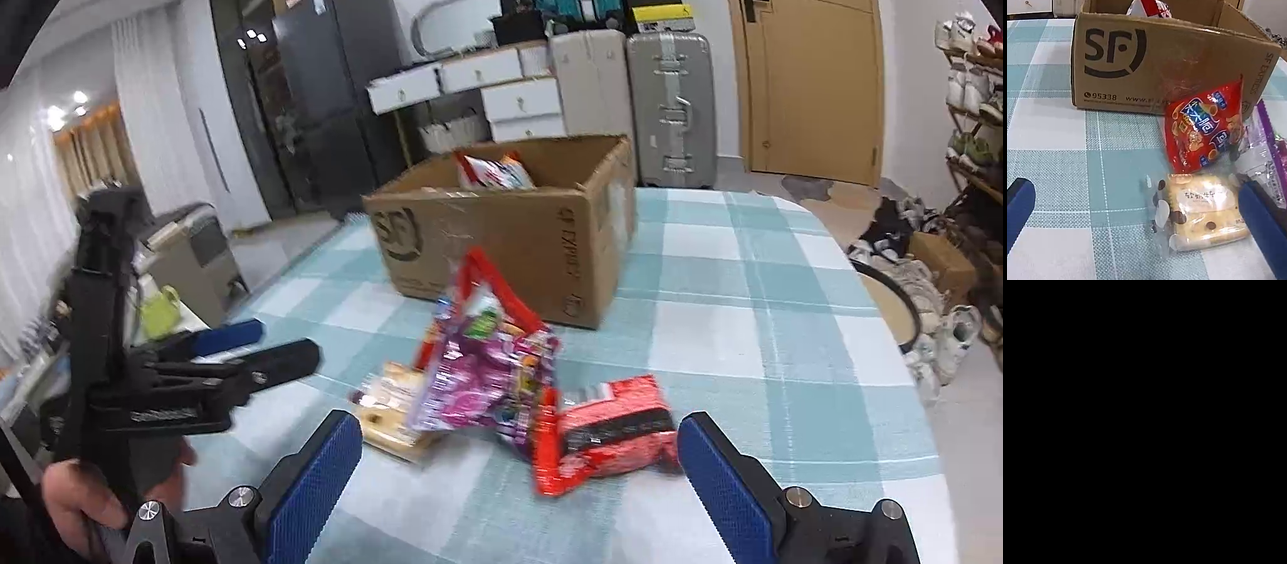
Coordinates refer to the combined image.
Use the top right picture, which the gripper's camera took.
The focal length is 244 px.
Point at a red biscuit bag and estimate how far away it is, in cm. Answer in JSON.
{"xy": [1202, 130], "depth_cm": 19.5}
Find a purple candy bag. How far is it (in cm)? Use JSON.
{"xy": [1269, 153], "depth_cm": 15.9}
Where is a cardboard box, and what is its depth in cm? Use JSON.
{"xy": [1162, 59], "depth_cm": 21.3}
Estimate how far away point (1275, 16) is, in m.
1.865
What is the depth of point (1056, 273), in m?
0.123
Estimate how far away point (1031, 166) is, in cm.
18.5
